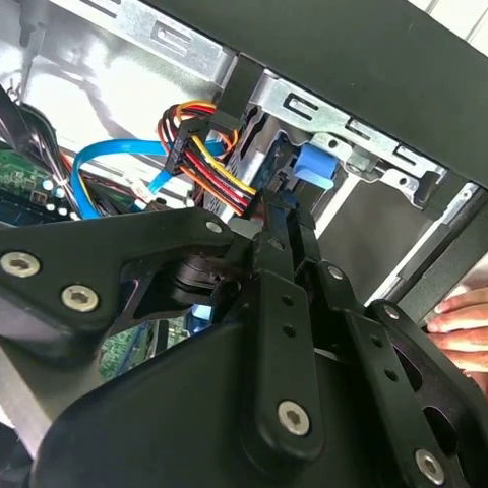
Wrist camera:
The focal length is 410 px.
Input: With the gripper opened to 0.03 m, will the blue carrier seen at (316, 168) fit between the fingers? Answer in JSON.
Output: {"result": true}
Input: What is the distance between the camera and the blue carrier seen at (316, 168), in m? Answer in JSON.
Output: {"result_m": 0.16}
